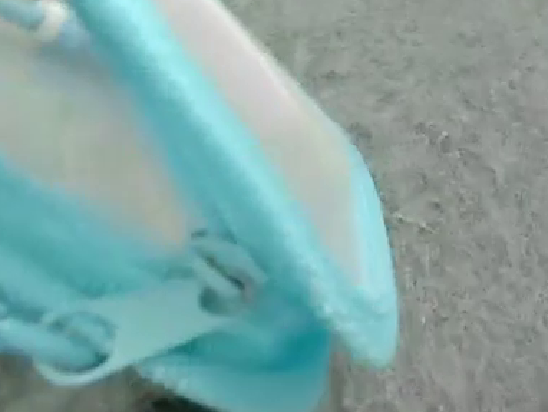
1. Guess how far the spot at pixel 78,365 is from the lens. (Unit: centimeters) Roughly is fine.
9 centimeters
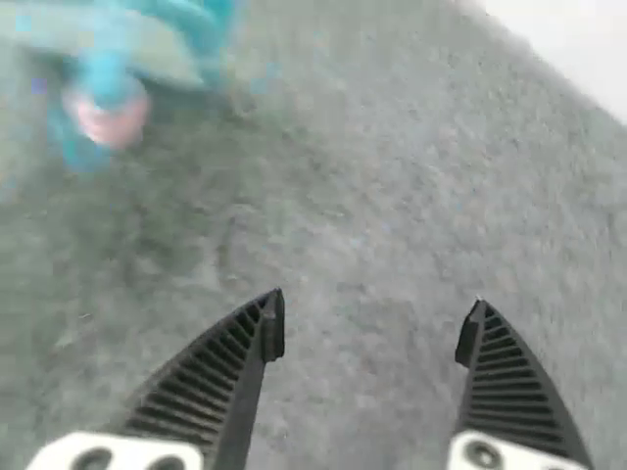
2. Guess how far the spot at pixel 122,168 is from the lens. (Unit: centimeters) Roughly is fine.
26 centimeters
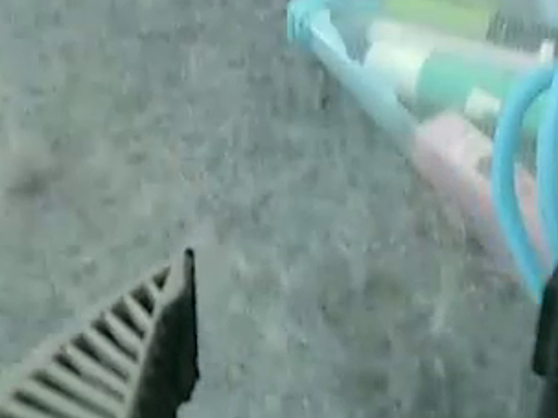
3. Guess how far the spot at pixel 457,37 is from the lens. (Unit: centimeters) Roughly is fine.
26 centimeters
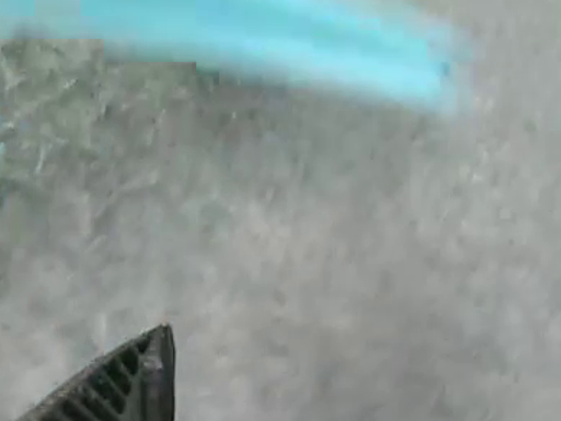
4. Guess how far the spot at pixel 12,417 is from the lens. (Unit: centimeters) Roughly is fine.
26 centimeters
